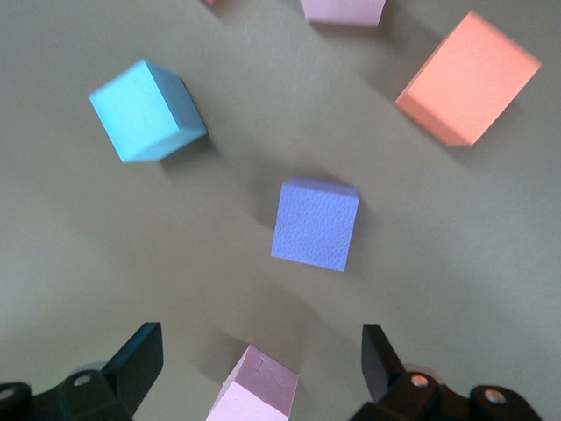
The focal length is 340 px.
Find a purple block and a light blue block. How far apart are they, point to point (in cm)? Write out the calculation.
Purple block: pixel (316, 223), depth ≈ 26.7 cm
Light blue block: pixel (145, 111), depth ≈ 27.4 cm
Difference across the image ≈ 16.5 cm
Depth difference = 27.4 - 26.7 = 0.7 cm
Total distance = √(difference across the image² + depth difference²) = √(16.5² + 0.7²) = 16.5 cm
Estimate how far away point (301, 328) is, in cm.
35.3
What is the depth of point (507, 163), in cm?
28.9
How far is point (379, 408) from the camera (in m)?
0.085
